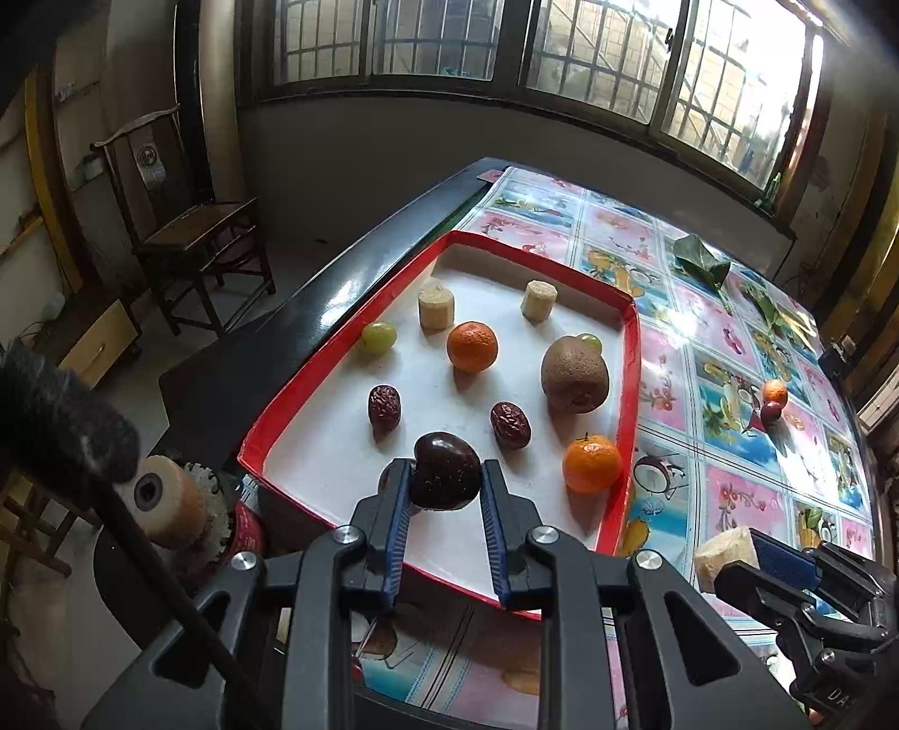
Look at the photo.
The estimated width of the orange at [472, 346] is 0.03 metres.
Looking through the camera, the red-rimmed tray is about 0.20 metres away.
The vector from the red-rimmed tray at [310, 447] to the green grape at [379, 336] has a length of 0.09 metres.
